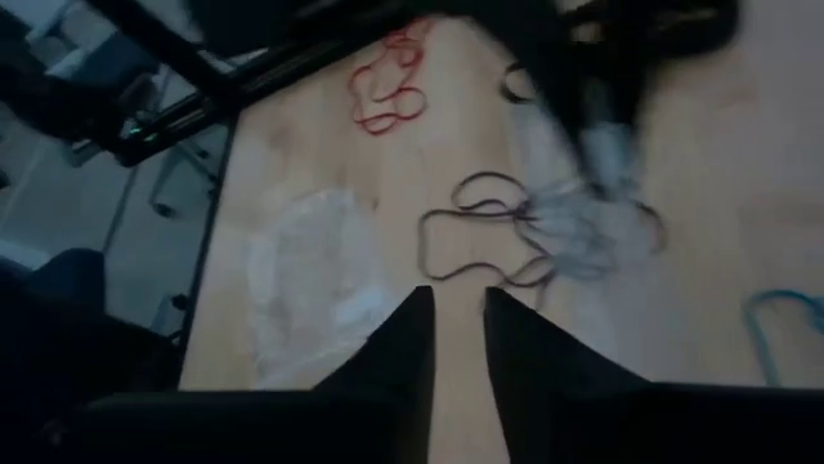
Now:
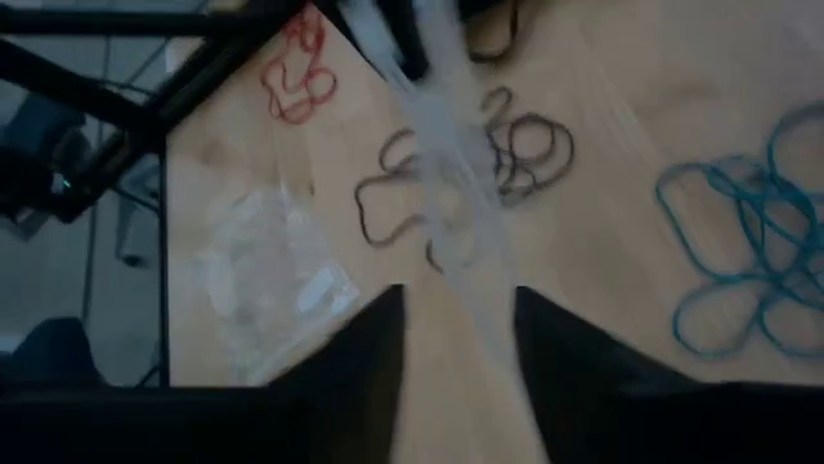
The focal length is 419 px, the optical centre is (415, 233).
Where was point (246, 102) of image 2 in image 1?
[328, 99]
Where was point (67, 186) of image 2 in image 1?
[133, 134]
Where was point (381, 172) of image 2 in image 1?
[453, 207]
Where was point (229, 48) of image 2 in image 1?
[325, 44]
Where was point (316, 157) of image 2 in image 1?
[387, 173]
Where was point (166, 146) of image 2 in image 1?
[238, 120]
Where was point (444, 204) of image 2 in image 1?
[512, 258]
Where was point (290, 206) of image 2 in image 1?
[350, 214]
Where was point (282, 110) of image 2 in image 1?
[364, 117]
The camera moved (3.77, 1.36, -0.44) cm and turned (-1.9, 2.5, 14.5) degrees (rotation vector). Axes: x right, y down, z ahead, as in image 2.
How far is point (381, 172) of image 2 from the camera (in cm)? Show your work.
In image 1: (453, 207)
Lens distortion: small
With the camera's turn undone = (453, 207) rotated by (1.9, -2.5, -14.5) degrees = (425, 187)
Parallax in x = 425 - 381 = 44 px
Pixels from centre = 425 - 415 = 10 px
Depth = (focal length × move right - pixels from centre × move ahead) / parallax = (419 × 3.77 - 10 × (-0.44)) / 44 = (1579.63 - (-4.4)) / 44 = 1584.03 / 44 = 36.0 cm
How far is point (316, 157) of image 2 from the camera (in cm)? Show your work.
In image 1: (387, 173)
Lens distortion: small
With the camera's turn undone = (387, 173) rotated by (1.9, -2.5, -14.5) degrees = (353, 170)
Parallax in x = 353 - 316 = 37 px
Pixels from centre = 353 - 415 = -62 px
Depth = (focal length × move right - pixels from centre × move ahead) / parallax = (419 × 3.77 - (-62) × (-0.44)) / 37 = (1579.63 - 27.28) / 37 = 1552.35 / 37 = 42.0 cm
